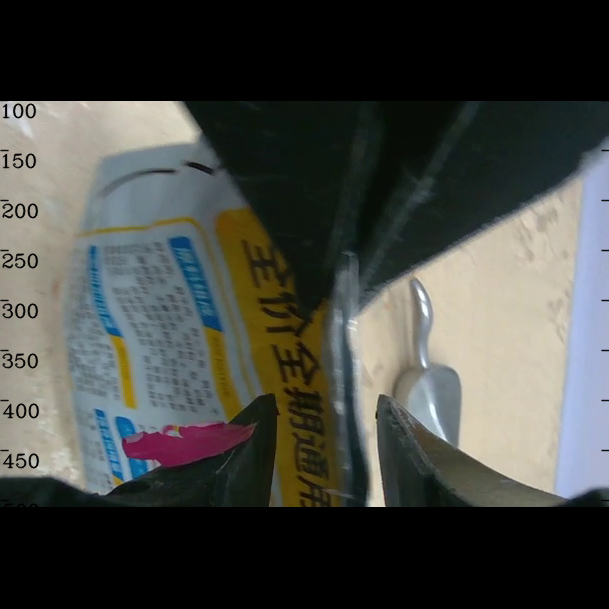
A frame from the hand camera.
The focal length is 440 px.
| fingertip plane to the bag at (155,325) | 1.6 inches |
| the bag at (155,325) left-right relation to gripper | Left |
